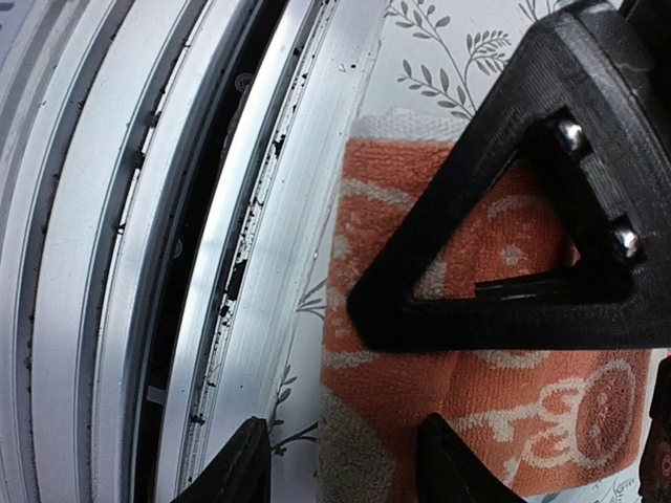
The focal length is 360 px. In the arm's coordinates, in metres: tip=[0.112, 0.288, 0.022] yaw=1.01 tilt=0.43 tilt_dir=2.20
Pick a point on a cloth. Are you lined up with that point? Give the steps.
Cloth: pixel (503, 410)
Where the gripper would land: (341, 431)
Error right in the image ~ 0.052 m
Error up in the image ~ 0.000 m
Image right, in the arm's axes = (cos(yaw), sin(yaw)) = (cos(1.01), sin(1.01)) = (0.532, 0.847)
Image up, in the arm's axes = (-sin(yaw), cos(yaw)) = (-0.847, 0.532)
Move = error right * image right + error up * image up = 0.052 * (0.532, 0.847) + 0.000 * (-0.847, 0.532) = (0.028, 0.044) m
Target = tip + move = (0.112, 0.288) + (0.028, 0.044) = (0.140, 0.332) m
Length of the move = sqrt(0.028**2 + 0.044**2) = 0.052 m
Lined up (within 0.02 m)? 0.052 >= 0.02, so no
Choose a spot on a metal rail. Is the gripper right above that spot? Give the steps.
Metal rail: pixel (262, 210)
Where the gripper would land: (341, 431)
Error right in the image ~ -0.020 m
Error up in the image ~ 0.065 m
Image right, in the arm's axes = (cos(yaw), sin(yaw)) = (cos(1.01), sin(1.01)) = (0.532, 0.847)
Image up, in the arm's axes = (-sin(yaw), cos(yaw)) = (-0.847, 0.532)
Move = error right * image right + error up * image up = -0.020 * (0.532, 0.847) + 0.065 * (-0.847, 0.532) = (-0.066, 0.018) m
Target = tip + move = (0.112, 0.288) + (-0.066, 0.018) = (0.046, 0.306) m
Length of the move = sqrt((-0.066)**2 + 0.018**2) = 0.068 m
Lined up (within 0.02 m)? 0.068 >= 0.02, so no
